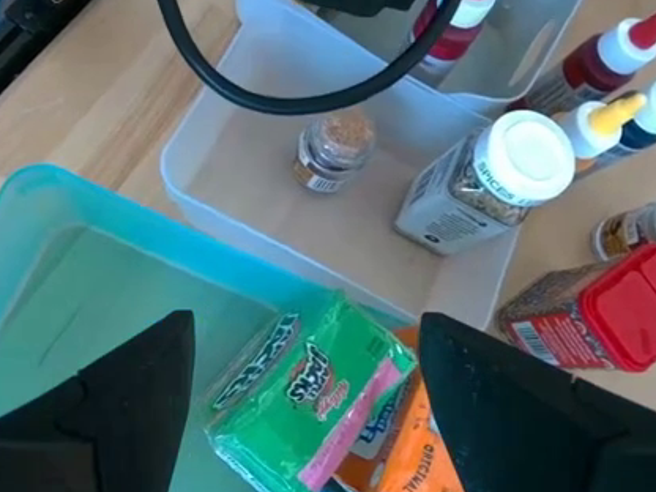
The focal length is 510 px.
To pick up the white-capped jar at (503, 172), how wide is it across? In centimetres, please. 5.1 centimeters
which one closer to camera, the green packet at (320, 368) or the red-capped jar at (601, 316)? The green packet
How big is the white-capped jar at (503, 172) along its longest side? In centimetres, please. 10.4 centimeters
